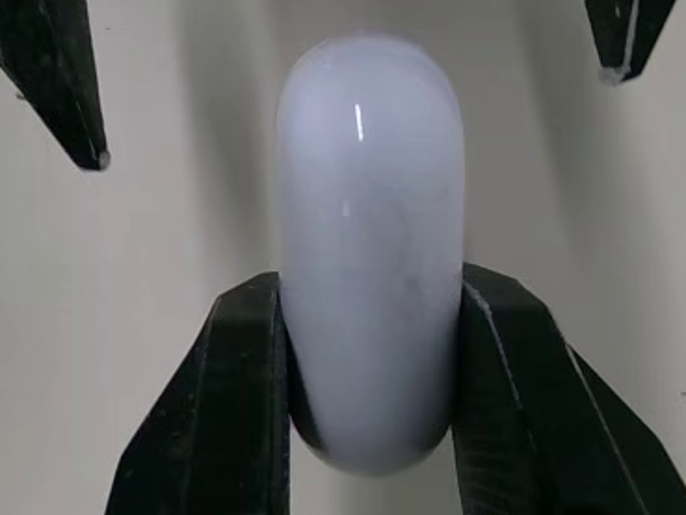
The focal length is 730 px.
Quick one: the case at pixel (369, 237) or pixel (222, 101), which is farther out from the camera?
The farther one is pixel (222, 101).
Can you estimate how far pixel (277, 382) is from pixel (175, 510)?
Best guess: 0.6in.
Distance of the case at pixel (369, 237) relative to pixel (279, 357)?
0.6in or so.
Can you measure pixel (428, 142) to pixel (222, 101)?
4.2in
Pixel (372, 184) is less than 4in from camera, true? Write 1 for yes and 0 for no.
1
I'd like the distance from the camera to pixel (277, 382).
About 2.8in.
